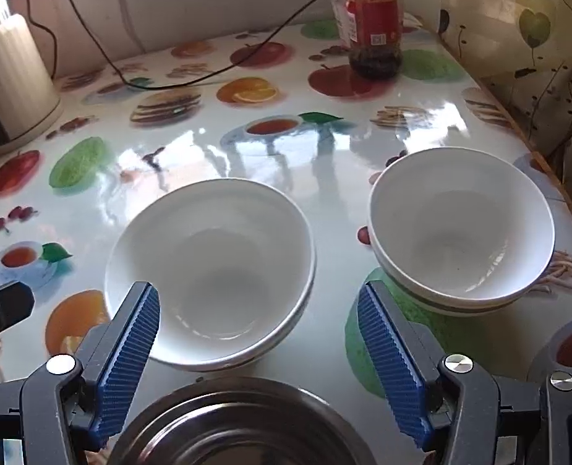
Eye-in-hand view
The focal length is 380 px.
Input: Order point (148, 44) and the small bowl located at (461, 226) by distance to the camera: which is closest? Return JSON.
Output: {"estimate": "small bowl located at (461, 226)"}
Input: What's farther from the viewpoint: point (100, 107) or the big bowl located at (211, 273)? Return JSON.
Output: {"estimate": "point (100, 107)"}
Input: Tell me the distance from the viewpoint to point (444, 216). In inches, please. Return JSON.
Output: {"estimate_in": 8.9}
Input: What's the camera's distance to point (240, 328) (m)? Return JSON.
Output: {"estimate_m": 0.210}
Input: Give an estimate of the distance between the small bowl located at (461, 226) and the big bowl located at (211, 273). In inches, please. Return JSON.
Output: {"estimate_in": 6.2}
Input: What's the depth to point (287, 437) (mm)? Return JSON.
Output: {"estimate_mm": 170}
